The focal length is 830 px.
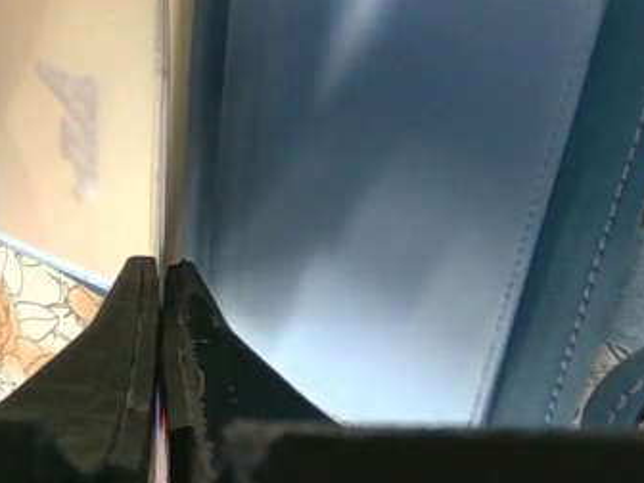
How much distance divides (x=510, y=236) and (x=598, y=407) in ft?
0.103

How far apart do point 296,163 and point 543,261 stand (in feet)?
0.150

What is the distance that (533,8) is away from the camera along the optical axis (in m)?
0.126

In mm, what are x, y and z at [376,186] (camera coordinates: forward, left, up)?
(151, -9, 10)

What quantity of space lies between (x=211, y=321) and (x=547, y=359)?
69 mm

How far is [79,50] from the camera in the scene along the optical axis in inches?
6.44

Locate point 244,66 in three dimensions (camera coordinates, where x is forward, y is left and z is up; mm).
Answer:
(153, 15, 33)

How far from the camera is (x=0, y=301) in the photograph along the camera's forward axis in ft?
0.776

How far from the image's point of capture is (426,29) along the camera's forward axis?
0.441 feet

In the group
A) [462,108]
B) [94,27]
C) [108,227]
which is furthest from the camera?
[108,227]

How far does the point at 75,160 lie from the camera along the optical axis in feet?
0.579

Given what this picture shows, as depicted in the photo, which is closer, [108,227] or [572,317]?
[572,317]

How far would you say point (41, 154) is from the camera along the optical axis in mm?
181

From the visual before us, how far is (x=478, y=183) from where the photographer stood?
142 millimetres

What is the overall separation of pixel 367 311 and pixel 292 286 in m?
0.016

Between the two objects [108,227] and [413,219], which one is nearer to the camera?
[413,219]

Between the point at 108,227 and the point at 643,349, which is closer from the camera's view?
the point at 643,349

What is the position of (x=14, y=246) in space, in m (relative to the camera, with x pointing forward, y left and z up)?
(0.199, 0.077, -0.002)

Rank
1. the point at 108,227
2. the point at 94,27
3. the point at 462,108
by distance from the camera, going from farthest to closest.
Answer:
the point at 108,227 > the point at 94,27 > the point at 462,108

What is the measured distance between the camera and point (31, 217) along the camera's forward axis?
191mm

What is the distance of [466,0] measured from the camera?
13.0 centimetres

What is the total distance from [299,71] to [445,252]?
0.040 meters
